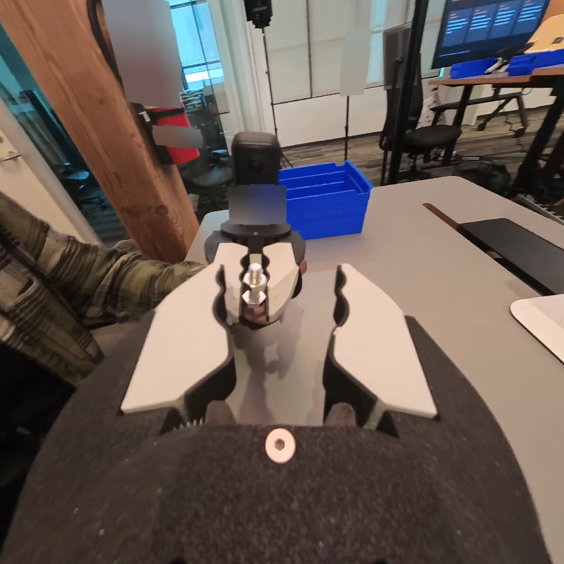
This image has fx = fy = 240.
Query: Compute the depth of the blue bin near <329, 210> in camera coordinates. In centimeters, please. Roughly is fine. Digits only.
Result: 48
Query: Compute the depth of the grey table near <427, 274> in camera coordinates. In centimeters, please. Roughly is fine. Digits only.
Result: 40
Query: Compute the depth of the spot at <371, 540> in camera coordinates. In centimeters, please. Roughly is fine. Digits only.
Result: 4
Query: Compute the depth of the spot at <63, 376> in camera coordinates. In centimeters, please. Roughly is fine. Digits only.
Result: 33
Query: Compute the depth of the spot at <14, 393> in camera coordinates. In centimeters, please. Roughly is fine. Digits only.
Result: 28
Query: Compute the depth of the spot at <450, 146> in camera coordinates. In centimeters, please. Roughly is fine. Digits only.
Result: 265
